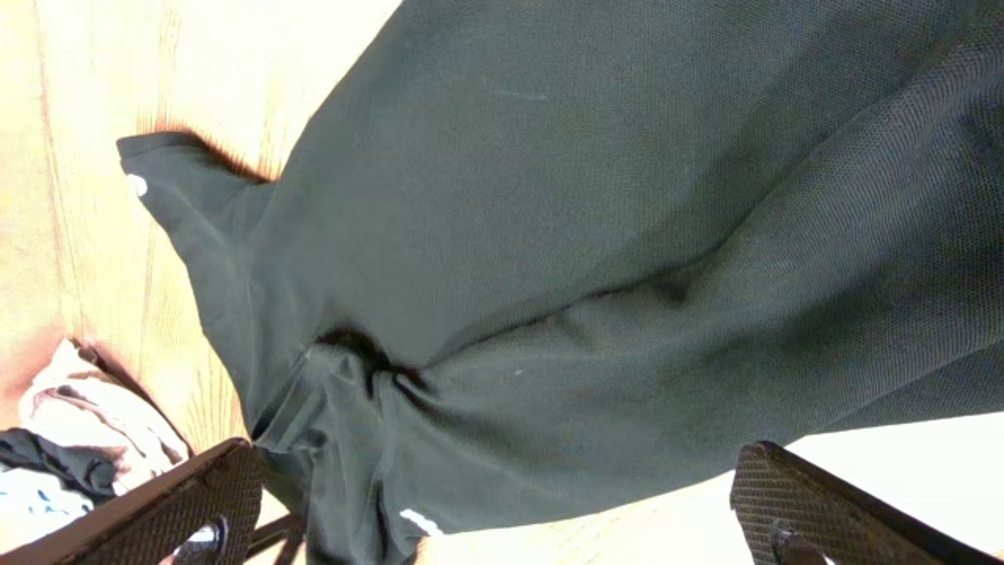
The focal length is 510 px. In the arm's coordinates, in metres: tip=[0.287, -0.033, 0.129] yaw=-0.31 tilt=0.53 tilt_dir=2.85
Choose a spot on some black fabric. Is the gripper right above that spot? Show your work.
Black fabric: pixel (622, 229)
Where the gripper would land: (674, 240)
Offset right in the picture ~ -0.022 m
Offset up in the picture ~ 0.000 m
Picture right, in the arm's axes = (cos(yaw), sin(yaw)) = (cos(-0.31), sin(-0.31)) = (0.952, -0.305)
Picture up, in the arm's axes = (-sin(yaw), cos(yaw)) = (0.305, 0.952)
Move = offset right * picture right + offset up * picture up = -0.022 * (0.952, -0.305) + 0.000 * (0.305, 0.952) = (-0.021, 0.007) m
Target = tip + move = (0.287, -0.033) + (-0.021, 0.007) = (0.266, -0.026) m
Length of the move = sqrt((-0.021)**2 + 0.007**2) = 0.022 m
Lined up (within 0.02 m)? 0.022 >= 0.02, so no
